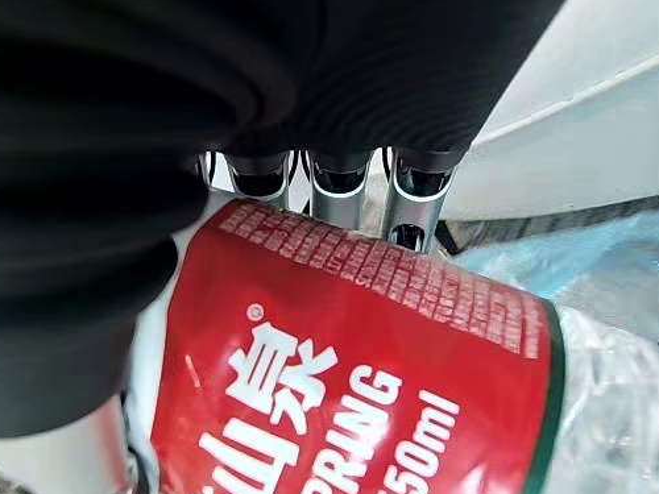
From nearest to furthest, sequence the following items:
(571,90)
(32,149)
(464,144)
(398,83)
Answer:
(32,149) < (398,83) < (464,144) < (571,90)

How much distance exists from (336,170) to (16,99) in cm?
8.7

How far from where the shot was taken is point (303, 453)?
0.070 meters

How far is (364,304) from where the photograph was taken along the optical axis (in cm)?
8.1

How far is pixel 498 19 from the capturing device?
0.055 metres

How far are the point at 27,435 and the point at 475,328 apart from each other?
0.082 m

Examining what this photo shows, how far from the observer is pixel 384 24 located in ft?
0.171

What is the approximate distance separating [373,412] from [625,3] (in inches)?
9.83

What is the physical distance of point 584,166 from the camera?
319 millimetres

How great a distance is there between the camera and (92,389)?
0.197 ft

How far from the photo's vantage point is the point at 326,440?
0.232 ft

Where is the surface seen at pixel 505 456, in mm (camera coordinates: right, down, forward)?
(31, 37, 69)

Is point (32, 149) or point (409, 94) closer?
point (32, 149)

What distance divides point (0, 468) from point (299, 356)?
54 millimetres

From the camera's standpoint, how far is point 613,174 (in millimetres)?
322

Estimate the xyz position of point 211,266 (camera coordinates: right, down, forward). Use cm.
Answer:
(-2.5, 0.4, 8.2)

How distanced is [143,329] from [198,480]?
3.2 cm

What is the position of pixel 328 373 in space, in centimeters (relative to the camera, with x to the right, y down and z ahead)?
(0.0, 2.4, 7.4)

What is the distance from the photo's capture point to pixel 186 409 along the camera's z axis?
74mm

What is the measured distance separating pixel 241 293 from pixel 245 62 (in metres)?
0.044

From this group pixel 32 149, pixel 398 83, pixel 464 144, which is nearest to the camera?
pixel 32 149

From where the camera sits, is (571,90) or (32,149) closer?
(32,149)

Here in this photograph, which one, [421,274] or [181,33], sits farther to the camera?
[421,274]
